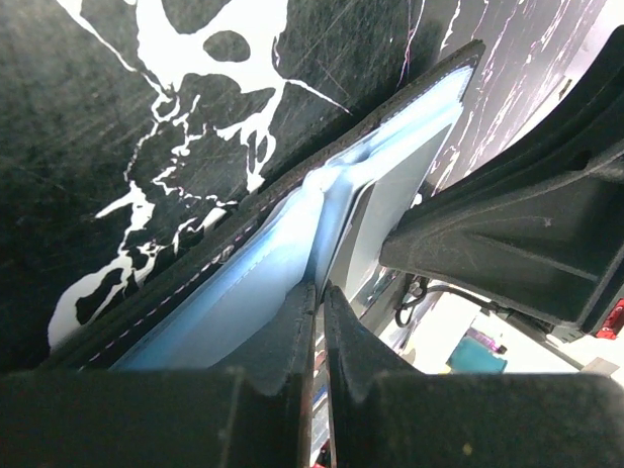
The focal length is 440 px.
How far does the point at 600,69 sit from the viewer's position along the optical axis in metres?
0.154

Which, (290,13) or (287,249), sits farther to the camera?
(287,249)

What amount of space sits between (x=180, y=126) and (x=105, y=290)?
1.20 inches

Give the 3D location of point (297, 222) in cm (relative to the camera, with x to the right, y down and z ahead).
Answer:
(-0.3, -0.3, 11.0)

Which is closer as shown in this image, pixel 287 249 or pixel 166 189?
pixel 166 189

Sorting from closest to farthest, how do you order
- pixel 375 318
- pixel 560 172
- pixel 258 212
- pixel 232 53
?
pixel 232 53
pixel 258 212
pixel 560 172
pixel 375 318

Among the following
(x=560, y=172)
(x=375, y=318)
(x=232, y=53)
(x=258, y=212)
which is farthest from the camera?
(x=375, y=318)

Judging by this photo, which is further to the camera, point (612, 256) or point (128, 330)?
point (612, 256)

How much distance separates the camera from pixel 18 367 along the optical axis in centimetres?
6.8

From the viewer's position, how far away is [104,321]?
0.255 feet

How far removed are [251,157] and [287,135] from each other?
0.011 meters

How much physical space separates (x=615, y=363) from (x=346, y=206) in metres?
0.350

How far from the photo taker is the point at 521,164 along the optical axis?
0.161 m

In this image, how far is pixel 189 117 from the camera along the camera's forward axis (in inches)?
2.64

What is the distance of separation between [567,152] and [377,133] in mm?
75

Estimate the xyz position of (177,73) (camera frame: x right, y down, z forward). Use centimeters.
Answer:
(-1.8, -2.2, 6.1)

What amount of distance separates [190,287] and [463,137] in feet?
0.654

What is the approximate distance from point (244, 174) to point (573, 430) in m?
0.071

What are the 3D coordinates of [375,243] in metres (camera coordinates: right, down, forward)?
(0.025, 0.004, 0.171)

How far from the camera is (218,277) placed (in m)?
0.094

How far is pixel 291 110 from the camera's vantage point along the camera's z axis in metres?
0.089

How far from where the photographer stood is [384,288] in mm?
319

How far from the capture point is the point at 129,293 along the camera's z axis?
3.15 inches
